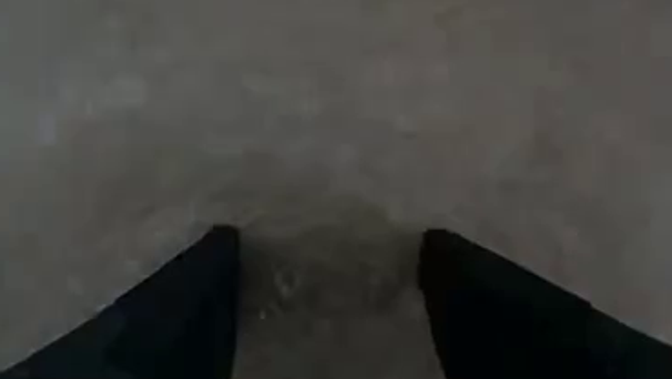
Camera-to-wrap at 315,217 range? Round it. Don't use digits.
Four inches.
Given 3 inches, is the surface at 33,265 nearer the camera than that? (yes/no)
No.
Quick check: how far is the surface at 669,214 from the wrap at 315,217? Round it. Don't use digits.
Three inches.
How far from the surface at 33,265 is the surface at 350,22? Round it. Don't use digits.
Three inches.
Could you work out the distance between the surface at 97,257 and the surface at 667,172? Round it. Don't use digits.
Four inches.
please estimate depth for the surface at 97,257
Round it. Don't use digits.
Four inches.
